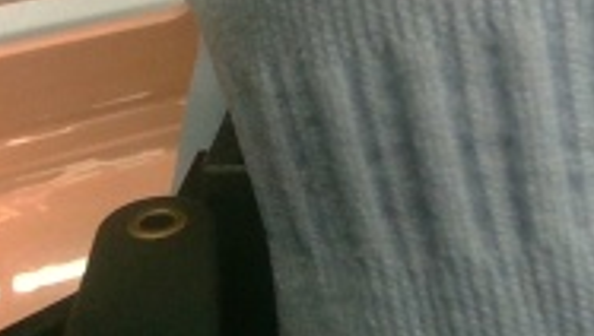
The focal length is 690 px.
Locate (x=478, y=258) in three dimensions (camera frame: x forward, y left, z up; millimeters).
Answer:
(62, -16, -8)

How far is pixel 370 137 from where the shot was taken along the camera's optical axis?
0.060 m

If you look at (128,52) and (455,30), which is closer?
(455,30)

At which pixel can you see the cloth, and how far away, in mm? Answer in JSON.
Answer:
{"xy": [541, 26], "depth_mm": 53}

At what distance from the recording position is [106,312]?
6.8 centimetres

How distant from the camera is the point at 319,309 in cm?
7.0

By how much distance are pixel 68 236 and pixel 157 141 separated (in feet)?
0.154

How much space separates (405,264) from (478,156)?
13mm

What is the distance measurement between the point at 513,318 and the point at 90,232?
0.220 metres

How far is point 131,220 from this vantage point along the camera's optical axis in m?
0.081

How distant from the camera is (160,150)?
274 mm

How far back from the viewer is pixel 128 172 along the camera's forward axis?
27.0 cm

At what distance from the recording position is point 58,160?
0.270 m

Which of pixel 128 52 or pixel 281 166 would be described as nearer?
pixel 281 166

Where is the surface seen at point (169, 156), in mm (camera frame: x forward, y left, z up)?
(273, 49, 5)

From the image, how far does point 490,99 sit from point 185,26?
0.201 m

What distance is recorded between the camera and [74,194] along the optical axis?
26.6cm
